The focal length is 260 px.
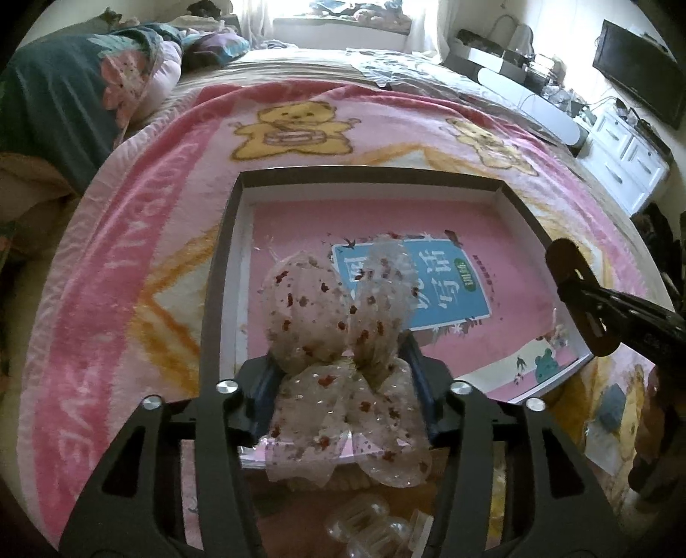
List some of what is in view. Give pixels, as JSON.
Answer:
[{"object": "television", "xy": [638, 65]}]

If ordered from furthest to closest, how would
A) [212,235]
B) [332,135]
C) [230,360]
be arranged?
[332,135]
[212,235]
[230,360]

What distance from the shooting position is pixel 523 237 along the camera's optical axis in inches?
9.70

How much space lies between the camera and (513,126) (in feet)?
1.85

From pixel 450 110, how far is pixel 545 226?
0.37m

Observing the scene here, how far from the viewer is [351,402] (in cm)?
8.8

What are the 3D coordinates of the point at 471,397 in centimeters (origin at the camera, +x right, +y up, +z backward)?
(4.1, -3.9, -6.9)

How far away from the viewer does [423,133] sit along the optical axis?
1.288 feet

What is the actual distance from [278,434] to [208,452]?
38 millimetres

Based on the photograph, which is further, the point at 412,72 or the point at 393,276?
the point at 412,72

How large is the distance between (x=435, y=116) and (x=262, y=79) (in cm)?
48.8

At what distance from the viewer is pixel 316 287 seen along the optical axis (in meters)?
0.10

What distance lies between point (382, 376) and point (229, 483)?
69mm

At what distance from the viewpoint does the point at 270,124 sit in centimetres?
35.5

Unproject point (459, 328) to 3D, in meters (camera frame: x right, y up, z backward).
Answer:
(0.088, -0.041, -0.182)

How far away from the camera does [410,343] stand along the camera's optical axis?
10.3 cm

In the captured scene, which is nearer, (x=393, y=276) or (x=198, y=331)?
(x=393, y=276)

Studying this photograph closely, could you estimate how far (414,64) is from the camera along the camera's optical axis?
101.4cm
